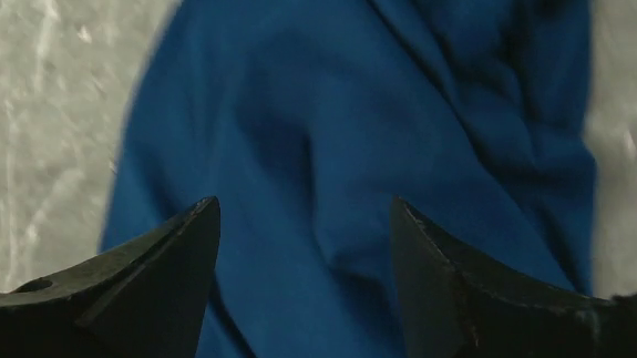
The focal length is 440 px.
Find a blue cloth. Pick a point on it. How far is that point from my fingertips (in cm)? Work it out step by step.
Where the fingertips would meet: at (302, 209), depth: about 14.9 cm
Blue cloth: at (381, 45), depth: about 20.7 cm
Ahead = object depth - fingertip depth = 20.7 - 14.9 = 5.8 cm
Right of the fingertips: about 3.5 cm
Down from the fingertips: about -7.0 cm
Total distance = sqrt(ahead^2 + right^2 + down^2) = sqrt(5.8^2 + 3.5^2 + (-7.0)^2) = 9.7 cm
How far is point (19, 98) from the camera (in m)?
0.372
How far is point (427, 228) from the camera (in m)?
0.112
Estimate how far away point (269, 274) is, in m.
0.243
